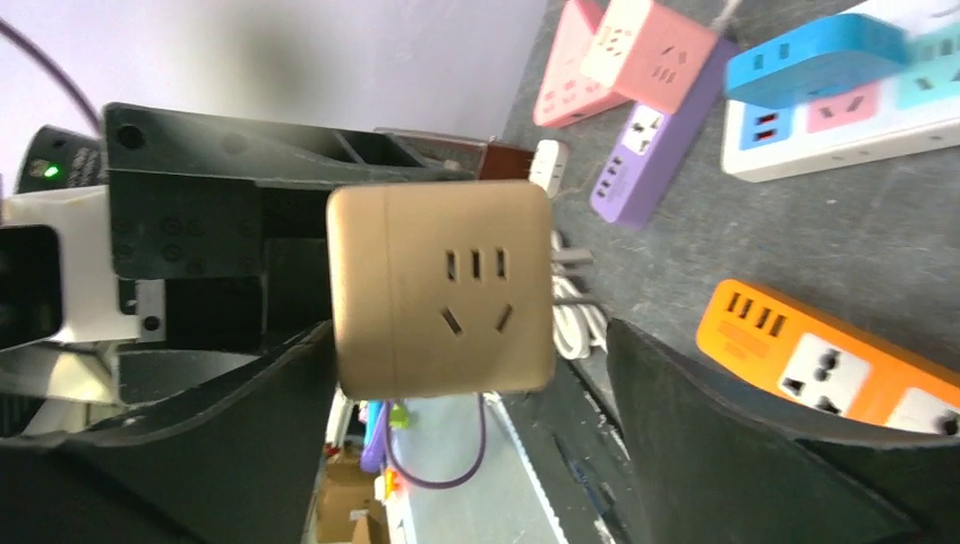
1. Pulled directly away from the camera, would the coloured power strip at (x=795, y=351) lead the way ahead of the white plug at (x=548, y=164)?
No
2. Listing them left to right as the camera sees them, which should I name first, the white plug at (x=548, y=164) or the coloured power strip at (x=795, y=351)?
The white plug
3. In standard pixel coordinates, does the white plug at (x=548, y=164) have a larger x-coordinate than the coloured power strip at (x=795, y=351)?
No
